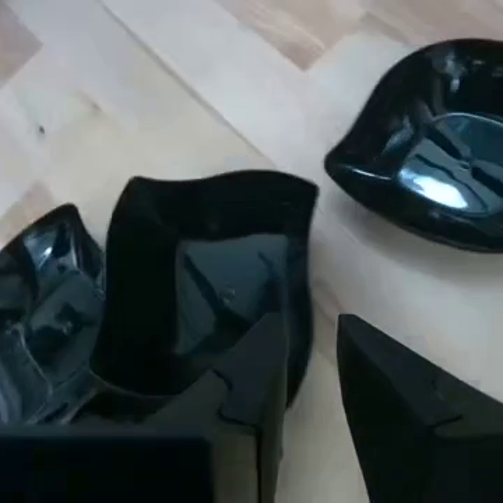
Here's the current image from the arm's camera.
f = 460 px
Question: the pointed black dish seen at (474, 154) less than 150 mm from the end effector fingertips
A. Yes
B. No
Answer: A. Yes

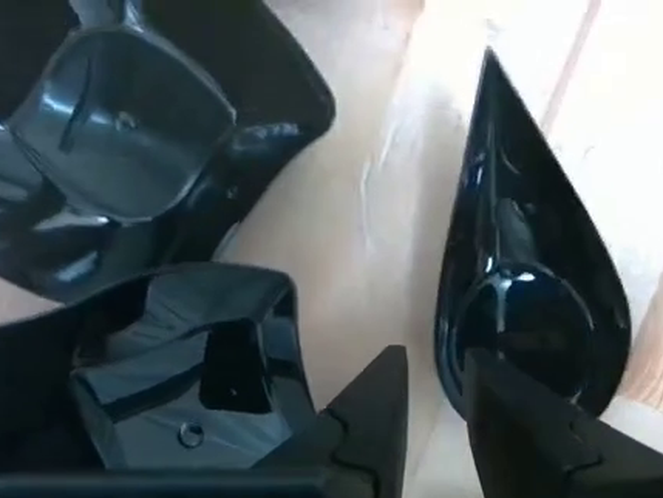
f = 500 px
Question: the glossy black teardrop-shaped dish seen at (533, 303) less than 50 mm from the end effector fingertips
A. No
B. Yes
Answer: B. Yes

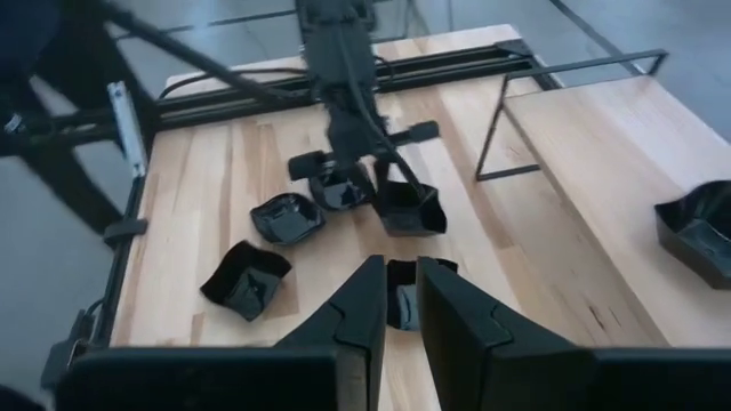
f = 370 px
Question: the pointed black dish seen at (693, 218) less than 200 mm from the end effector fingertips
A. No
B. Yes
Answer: A. No

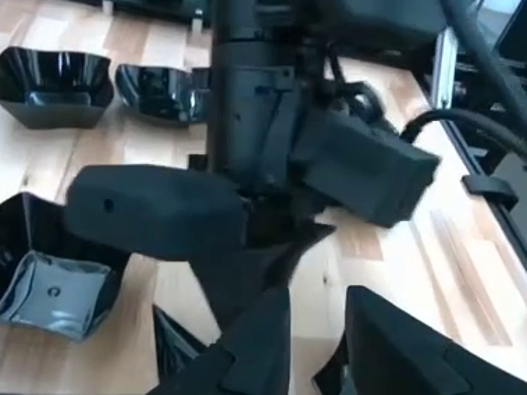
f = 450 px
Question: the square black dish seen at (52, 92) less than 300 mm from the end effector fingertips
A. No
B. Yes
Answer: A. No

